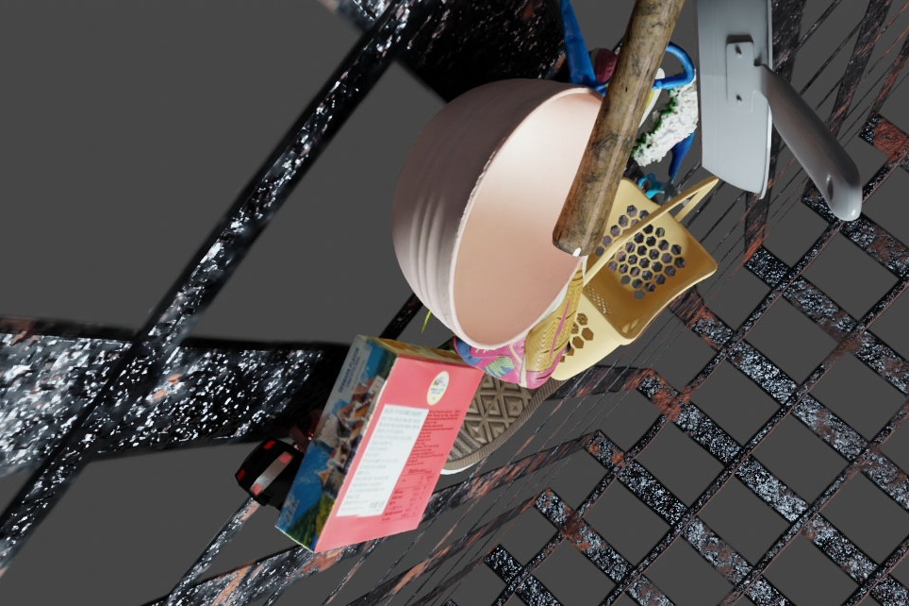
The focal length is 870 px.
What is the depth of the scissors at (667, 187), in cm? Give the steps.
Edges: (640, 188), (694, 136)
Actual span across the line of sight ≈ 7.3 cm
Apparent span = √((694 - 640)² + (188 - 136)²) = 75 px
Distance from the camera = focal length × actual span / apparent span = 870 × 7.3 / 75 = 84.7 cm
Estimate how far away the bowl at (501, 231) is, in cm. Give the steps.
Edges: (498, 81), (498, 347)
Actual span across the line of sight ≈ 14.5 cm
Apparent span = 347 - 81 = 266 px
Distance from the camera = focal length × actual span / apparent span = 870 × 14.5 / 266 = 47.4 cm
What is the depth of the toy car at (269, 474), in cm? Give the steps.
Edges: (286, 441), (259, 504)
Actual span across the line of sight ≈ 4.8 cm
Apparent span = √((286 - 259)² + (504 - 441)²) = 69 px
Distance from the camera = focal length × actual span / apparent span = 870 × 4.8 / 69 = 60.5 cm
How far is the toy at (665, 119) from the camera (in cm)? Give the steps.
Edges: (631, 157), (698, 98)
Actual span across the line of sight ≈ 7.9 cm
Apparent span = √((698 - 631)² + (157 - 98)²) = 89 px
Distance from the camera = focal length × actual span / apparent span = 870 × 7.9 / 89 = 77.2 cm
